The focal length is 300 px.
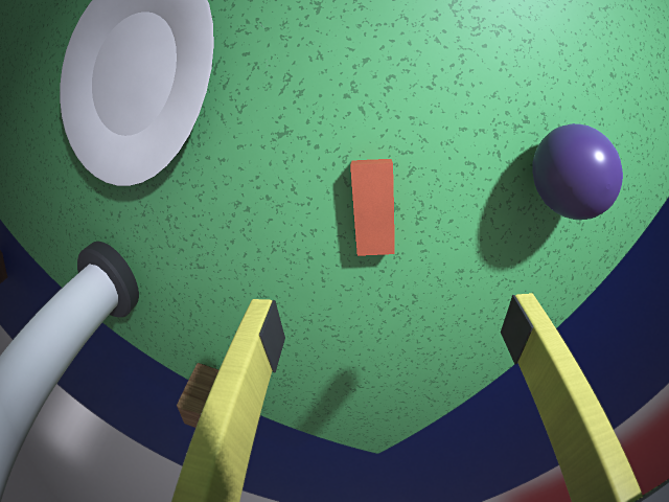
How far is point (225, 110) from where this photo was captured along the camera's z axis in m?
0.187

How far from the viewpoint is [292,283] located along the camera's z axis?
0.821 feet

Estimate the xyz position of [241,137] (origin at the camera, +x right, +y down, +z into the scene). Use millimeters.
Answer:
(-68, -80, 196)

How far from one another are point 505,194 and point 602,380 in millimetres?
2519

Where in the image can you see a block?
(373, 206)

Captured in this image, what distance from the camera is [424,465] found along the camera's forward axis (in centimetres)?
210.0

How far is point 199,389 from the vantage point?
0.292m

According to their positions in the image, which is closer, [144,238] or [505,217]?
[505,217]

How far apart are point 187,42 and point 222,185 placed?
0.371ft

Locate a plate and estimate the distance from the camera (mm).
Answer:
(135, 84), 176 mm

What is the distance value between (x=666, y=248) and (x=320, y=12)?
2036 mm

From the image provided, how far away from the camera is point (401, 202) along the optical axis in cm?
20.6

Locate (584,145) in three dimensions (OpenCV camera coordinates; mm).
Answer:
(141, -62, 118)

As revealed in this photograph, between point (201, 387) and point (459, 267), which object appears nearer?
point (459, 267)

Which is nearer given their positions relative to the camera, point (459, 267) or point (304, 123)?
point (304, 123)

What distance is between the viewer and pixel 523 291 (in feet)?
0.757

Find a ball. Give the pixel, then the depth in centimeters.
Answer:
(577, 172), 12.3 centimeters

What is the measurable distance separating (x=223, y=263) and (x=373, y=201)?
0.143 m

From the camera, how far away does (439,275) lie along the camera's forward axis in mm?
232

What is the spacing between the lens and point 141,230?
243mm
